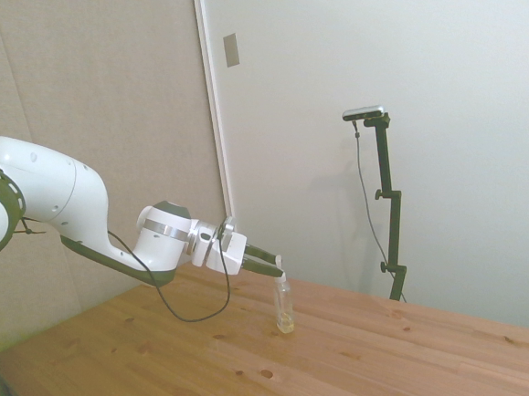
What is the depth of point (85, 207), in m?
0.56
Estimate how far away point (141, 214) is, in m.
0.82
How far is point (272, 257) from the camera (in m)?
0.91
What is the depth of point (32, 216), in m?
0.54
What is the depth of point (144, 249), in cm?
73.0
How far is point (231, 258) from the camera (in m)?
0.77
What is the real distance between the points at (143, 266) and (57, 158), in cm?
26.4
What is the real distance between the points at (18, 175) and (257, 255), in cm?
55.2
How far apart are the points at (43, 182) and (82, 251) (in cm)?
14.2
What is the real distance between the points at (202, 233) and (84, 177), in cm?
31.1
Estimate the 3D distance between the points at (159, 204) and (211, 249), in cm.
14.4
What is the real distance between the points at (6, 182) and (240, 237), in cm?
56.0
